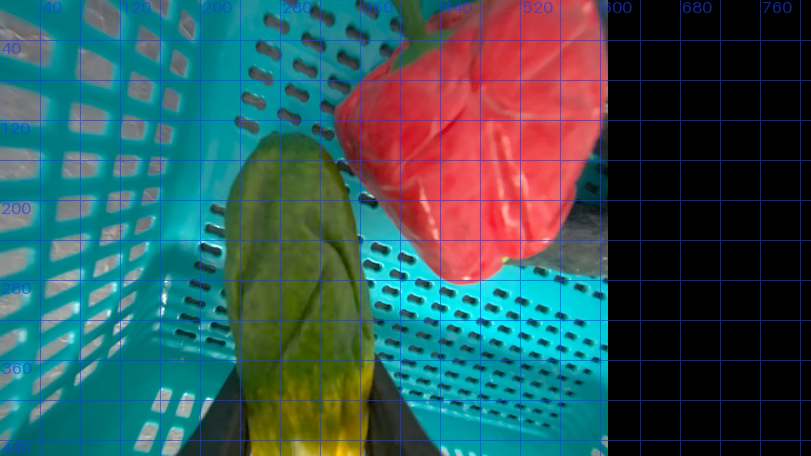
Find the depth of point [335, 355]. Depth: 6.1 cm.
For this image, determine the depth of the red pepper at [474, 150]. The red pepper at [474, 150] sits about 6.4 cm away.
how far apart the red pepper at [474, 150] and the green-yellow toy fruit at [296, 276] That's roughly 5.3 cm.
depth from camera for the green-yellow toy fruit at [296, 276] Its depth is about 6.0 cm.
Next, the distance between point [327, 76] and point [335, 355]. They're about 9.4 cm apart.
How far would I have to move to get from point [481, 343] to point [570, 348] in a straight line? approx 6.2 cm
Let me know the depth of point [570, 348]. Roughly 15.9 cm.
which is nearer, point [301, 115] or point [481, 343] Point [301, 115] is nearer.
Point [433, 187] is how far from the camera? That's 6.7 cm.
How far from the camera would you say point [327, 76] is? It's about 10.1 cm away.
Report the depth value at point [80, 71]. Around 5.5 cm.
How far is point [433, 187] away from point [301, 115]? Around 6.1 cm, point to point.
